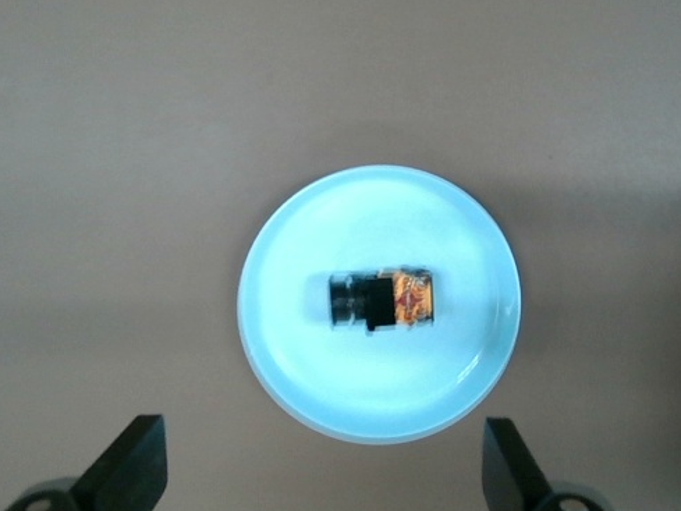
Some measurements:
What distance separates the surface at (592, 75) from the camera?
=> About 348 millimeters.
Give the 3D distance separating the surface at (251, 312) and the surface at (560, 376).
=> About 222 millimeters.
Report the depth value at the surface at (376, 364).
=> About 375 millimeters.
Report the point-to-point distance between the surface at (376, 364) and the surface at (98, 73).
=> About 270 millimeters.
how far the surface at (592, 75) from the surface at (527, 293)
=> About 152 millimeters.
